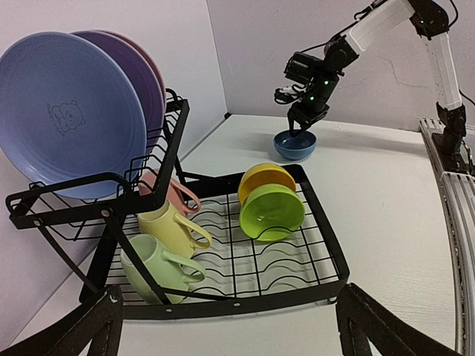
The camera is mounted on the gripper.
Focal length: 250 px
Q: With col = int(2 * x / width), which index would the dish rack at <331, 239> get, column 1 or column 0?
A: column 1
Q: Which side edge of the frame is the blue plate at <82, 148> closest to: right or left?
A: left
